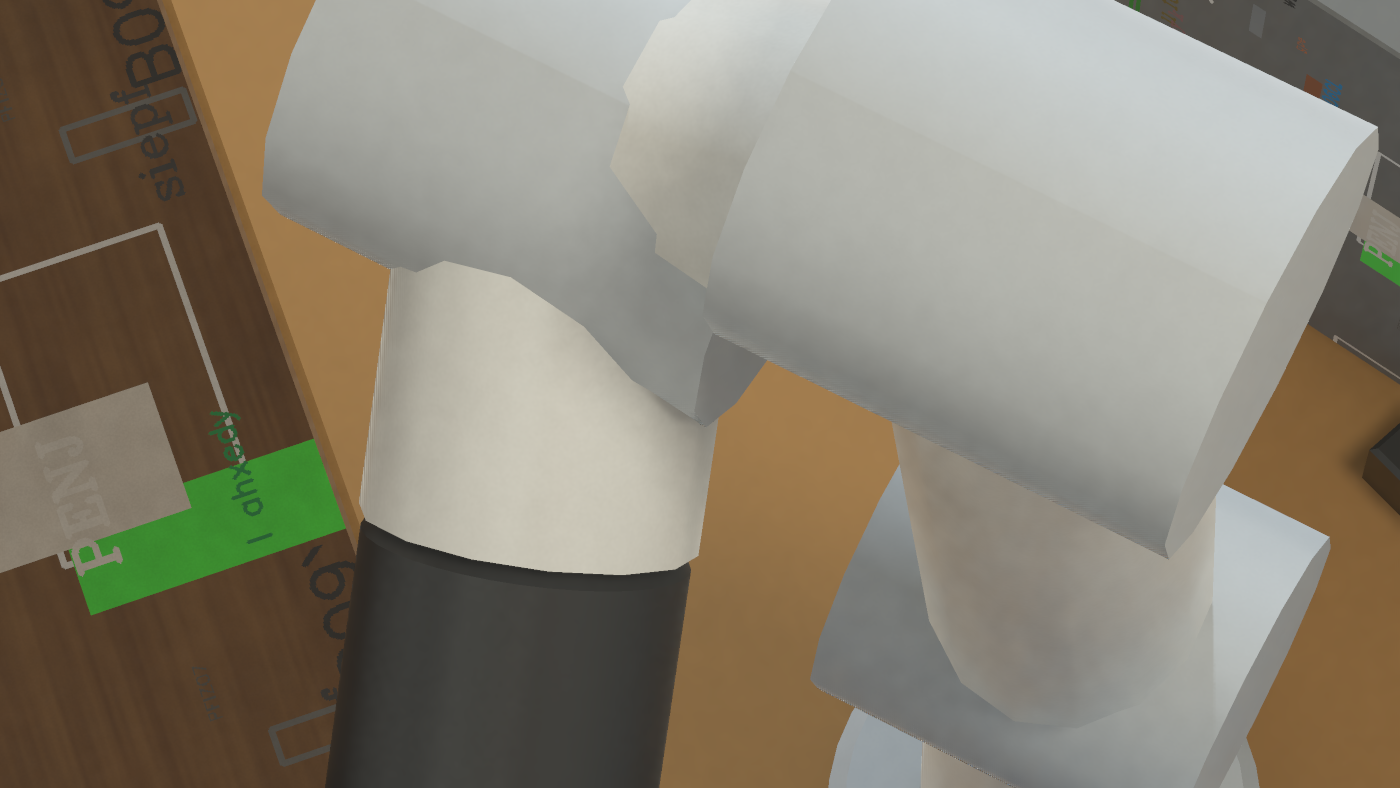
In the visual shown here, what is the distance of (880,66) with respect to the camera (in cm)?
91.9

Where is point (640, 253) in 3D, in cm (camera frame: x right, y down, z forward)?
(-0.9, -2.2, 96.2)

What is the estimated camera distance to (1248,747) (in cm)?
136.7

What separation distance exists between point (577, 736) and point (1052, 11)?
0.495 ft

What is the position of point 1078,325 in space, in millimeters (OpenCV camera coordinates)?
(57, -10, 911)

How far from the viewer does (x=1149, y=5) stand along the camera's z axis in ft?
4.390

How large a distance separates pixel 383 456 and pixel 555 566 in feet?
0.117

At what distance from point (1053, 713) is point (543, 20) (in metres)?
0.271

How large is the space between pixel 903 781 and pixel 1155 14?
0.180 meters

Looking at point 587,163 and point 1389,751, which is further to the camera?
point 1389,751

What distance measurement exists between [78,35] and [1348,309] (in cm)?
92.5

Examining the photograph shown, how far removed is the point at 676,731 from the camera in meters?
1.403

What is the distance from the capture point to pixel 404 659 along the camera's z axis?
0.995m

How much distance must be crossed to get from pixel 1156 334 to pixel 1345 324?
0.518m

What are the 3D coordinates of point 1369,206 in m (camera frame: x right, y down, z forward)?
(0.148, -0.042, 1.352)

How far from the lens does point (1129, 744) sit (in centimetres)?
119.6

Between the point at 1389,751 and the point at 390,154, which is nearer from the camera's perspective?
the point at 390,154

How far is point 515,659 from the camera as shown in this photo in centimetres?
98.8

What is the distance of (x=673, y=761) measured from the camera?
4.594 ft

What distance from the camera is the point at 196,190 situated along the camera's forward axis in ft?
7.299
